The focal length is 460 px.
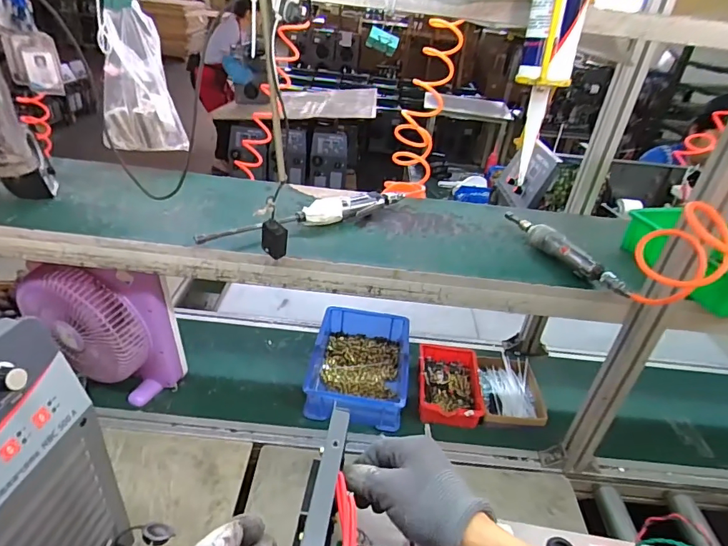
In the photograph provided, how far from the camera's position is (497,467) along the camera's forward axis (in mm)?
936

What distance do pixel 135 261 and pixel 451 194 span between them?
1491 mm

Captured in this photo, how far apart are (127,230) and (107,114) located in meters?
0.348

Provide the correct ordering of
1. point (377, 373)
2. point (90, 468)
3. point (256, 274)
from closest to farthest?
point (90, 468) < point (256, 274) < point (377, 373)

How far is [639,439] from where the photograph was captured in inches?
48.96

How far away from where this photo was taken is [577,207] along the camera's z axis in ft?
3.202

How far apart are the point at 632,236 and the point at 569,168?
0.523m

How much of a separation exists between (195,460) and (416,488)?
2.154ft

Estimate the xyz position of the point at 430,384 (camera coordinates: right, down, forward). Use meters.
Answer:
(0.150, 0.251, 1.035)

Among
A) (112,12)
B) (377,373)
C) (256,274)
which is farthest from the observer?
(377,373)

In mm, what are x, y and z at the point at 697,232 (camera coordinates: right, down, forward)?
(441, -53, 607)

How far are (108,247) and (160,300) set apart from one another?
0.151 metres

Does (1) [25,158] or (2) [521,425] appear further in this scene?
(2) [521,425]

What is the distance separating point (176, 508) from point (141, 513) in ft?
0.174

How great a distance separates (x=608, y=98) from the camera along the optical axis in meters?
0.872

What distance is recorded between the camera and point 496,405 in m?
1.025

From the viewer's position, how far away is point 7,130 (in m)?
0.466

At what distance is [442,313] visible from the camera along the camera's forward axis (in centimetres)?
133.6

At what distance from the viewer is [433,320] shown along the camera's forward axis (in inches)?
53.04

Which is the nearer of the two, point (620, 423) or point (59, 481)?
point (59, 481)

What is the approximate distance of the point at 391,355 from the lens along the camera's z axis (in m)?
1.120

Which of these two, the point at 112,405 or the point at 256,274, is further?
the point at 112,405

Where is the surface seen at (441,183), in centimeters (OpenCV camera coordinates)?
(36.2, -42.1, 215.3)
